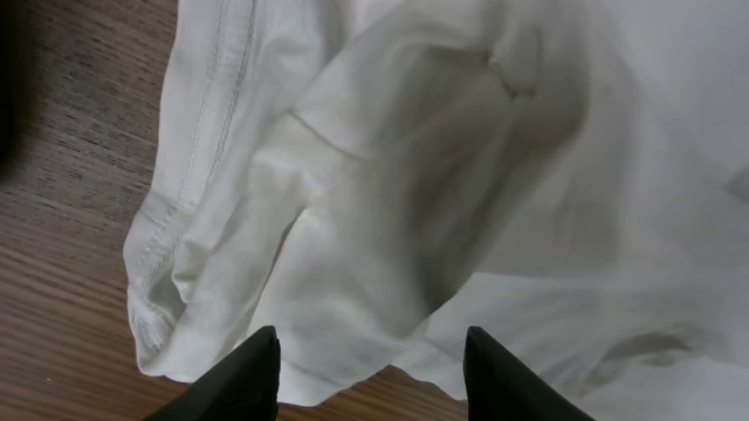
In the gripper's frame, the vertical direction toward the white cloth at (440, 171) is up.
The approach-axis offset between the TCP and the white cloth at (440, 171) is 5.3 centimeters.
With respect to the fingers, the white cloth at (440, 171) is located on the right.
